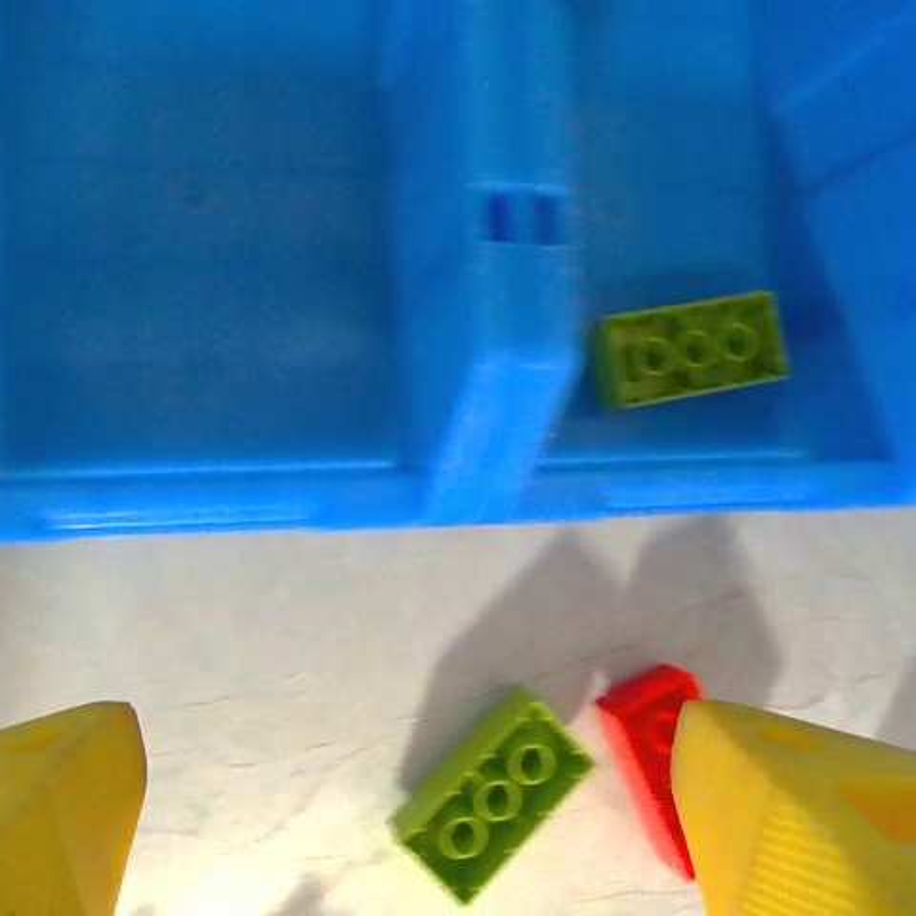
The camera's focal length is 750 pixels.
I'd like the real length of the binned lime lego at pixel (689, 350), please. A rough figure will do. Tell me briefly.

Best guess, 67 millimeters.

Set the gripper width for the binned lime lego at pixel (689, 350): how wide is it? A rough figure will do. Tell me briefly.

Probably around 32 millimeters.

